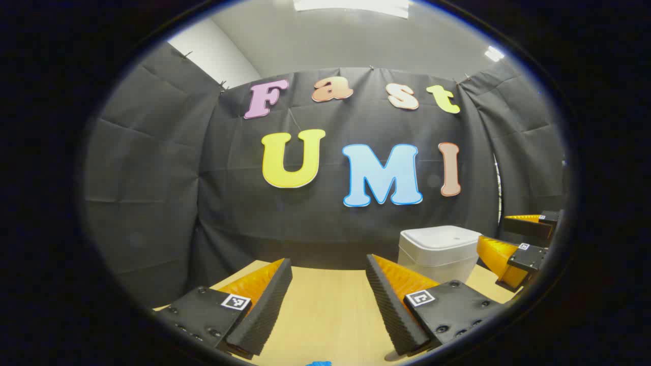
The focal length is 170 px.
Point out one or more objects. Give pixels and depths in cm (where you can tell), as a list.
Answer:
- small blue scrap (319, 363)
- bin (438, 251): 26.7 cm

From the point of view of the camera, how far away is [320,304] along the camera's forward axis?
0.417 meters

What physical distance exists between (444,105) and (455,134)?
8.73 inches

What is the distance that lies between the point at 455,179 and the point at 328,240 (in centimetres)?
71.4

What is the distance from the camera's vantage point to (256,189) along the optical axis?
0.766m

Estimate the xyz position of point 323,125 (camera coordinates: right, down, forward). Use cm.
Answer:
(-0.4, -36.0, 76.4)

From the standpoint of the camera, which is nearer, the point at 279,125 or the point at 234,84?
the point at 279,125

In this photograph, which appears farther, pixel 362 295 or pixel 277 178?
pixel 277 178

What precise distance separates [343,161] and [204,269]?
1192mm

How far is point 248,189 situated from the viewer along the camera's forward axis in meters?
0.769

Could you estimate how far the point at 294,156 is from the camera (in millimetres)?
766

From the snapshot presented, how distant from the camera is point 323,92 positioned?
775 millimetres

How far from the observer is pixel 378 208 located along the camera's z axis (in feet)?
2.325

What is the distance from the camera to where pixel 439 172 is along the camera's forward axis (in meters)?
0.636

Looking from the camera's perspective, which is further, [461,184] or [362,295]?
[461,184]

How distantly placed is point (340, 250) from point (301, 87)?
1.045 m

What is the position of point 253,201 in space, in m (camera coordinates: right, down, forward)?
(-0.355, 0.074, 0.764)

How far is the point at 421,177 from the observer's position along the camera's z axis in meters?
0.658
